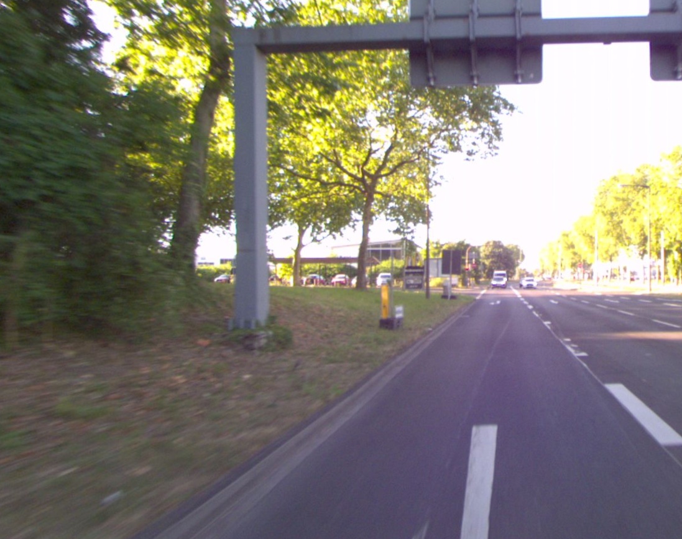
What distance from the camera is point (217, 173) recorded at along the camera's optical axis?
92.6 ft

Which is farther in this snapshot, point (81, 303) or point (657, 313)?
point (657, 313)

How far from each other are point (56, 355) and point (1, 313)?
2.83 ft

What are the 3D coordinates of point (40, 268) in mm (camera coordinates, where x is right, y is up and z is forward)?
(-3369, -1, 8205)

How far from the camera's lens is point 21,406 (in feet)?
22.2

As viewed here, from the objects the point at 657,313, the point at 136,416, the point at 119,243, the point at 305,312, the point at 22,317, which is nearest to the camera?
the point at 136,416

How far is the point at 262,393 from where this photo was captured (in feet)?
26.5

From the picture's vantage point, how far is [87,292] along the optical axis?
9.01 metres

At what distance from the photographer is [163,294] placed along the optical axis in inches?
351

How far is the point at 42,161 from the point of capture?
8.32m

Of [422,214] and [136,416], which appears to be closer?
[136,416]

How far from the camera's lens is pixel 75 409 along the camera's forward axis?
272 inches

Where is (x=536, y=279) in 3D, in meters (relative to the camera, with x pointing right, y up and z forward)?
(26.56, -1.37, 72.14)

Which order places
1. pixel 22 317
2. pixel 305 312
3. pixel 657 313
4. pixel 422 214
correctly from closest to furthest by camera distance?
1. pixel 22 317
2. pixel 305 312
3. pixel 657 313
4. pixel 422 214

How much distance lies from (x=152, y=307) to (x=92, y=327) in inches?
37.0

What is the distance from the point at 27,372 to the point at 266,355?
11.9ft

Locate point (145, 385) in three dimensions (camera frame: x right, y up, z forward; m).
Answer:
(-2.24, -1.48, 8.11)

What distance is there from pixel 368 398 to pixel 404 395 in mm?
512

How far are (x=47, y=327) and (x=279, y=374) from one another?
3.03 m

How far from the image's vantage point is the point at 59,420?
6592 millimetres

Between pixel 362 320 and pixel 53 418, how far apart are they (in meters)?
11.5

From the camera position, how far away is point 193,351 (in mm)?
10211

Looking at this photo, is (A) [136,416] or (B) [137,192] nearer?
(A) [136,416]
